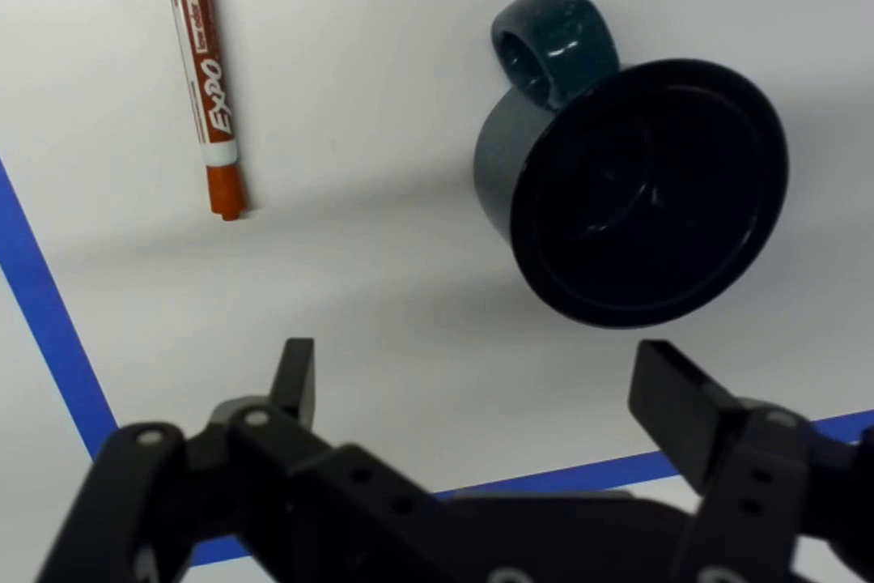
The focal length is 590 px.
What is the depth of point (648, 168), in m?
0.29
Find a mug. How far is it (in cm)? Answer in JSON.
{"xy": [631, 155], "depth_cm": 29.1}
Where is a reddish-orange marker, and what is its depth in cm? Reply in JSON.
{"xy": [221, 197], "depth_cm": 28.9}
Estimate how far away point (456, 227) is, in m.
0.32
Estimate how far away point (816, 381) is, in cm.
37.0
